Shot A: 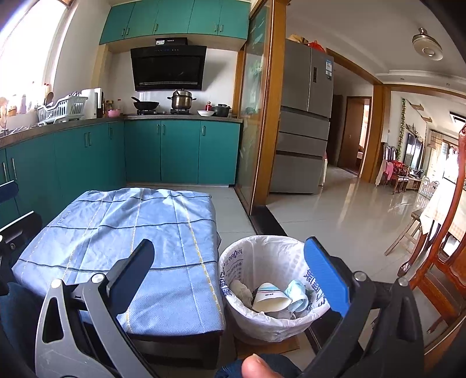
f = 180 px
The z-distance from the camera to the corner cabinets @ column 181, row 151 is 184 centimeters.
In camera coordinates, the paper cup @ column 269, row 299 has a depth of 34 centimeters.
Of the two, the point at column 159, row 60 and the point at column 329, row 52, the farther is the point at column 329, row 52.
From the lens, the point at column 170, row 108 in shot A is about 203 centimeters away.
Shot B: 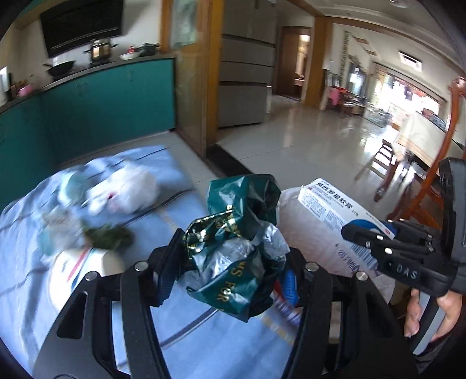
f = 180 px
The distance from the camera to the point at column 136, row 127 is 145 centimeters.
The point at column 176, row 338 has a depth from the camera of 12 centimeters.
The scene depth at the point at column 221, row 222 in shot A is 141 centimeters.
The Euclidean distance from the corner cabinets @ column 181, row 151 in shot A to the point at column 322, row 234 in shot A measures 160 centimeters.
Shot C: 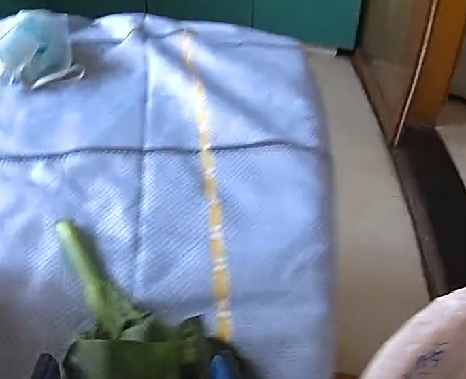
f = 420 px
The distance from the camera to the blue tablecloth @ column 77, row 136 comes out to 23 centimeters.
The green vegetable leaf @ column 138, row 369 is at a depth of 11 centimeters.
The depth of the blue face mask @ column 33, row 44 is 27 centimeters.
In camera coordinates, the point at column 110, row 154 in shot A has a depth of 136 centimeters.
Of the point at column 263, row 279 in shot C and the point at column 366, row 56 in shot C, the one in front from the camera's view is the point at column 263, row 279 in shot C.
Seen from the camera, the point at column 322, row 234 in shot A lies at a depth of 135 centimeters.
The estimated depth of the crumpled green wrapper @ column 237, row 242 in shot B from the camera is 8 centimeters.
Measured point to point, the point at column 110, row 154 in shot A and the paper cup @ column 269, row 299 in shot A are 167 centimeters apart.
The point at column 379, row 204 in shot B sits 105 centimeters from the camera.
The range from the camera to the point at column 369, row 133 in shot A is 310 centimeters.
